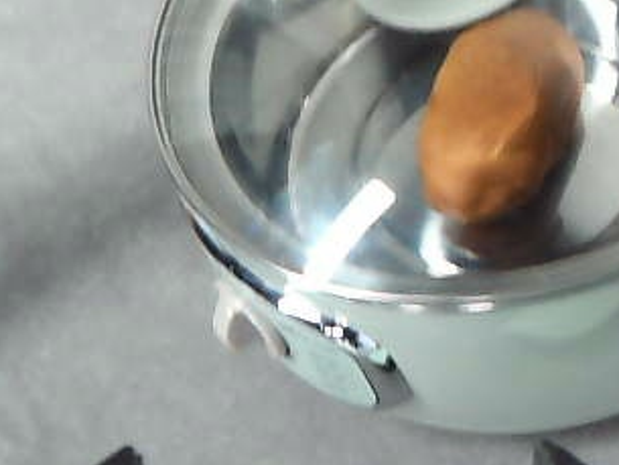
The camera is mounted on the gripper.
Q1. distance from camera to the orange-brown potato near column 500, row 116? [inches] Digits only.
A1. 13.5

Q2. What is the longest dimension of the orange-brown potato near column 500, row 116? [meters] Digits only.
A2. 0.092

